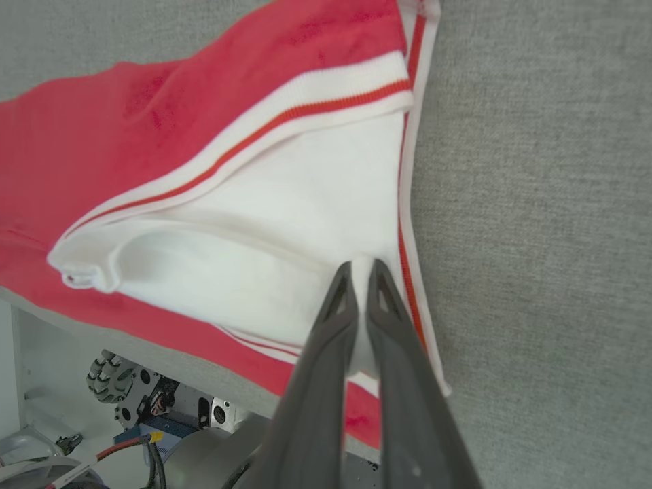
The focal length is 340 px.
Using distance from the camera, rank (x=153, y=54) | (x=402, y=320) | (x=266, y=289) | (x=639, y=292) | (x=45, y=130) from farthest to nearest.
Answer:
(x=45, y=130)
(x=153, y=54)
(x=266, y=289)
(x=639, y=292)
(x=402, y=320)

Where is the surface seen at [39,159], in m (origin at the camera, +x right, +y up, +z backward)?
(-0.180, 0.054, -0.215)

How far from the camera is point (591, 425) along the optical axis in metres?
0.114

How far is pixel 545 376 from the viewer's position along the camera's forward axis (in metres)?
0.119

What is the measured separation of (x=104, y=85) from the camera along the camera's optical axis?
7.29 inches

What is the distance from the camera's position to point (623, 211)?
0.101 m

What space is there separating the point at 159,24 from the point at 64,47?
0.289 feet

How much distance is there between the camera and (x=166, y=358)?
22.5cm

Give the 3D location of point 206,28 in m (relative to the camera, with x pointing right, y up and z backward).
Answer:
(-0.057, 0.104, -0.161)

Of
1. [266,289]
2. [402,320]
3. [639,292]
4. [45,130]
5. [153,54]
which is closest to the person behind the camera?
[402,320]

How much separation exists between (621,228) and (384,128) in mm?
85

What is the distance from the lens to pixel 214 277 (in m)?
0.155

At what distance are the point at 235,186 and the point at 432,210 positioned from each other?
8.1cm

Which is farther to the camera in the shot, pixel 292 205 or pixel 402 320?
pixel 292 205

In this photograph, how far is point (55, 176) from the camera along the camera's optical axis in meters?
0.209

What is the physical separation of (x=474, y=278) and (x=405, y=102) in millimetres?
69

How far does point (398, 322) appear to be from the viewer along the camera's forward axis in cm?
7.8

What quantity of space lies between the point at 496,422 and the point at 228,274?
0.421ft

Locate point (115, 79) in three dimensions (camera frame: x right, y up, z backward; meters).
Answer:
(-0.112, 0.088, -0.182)

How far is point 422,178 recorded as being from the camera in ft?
0.417

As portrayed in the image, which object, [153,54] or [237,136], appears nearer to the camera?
[237,136]

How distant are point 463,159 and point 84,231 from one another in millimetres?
177

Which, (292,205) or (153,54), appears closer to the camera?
(292,205)
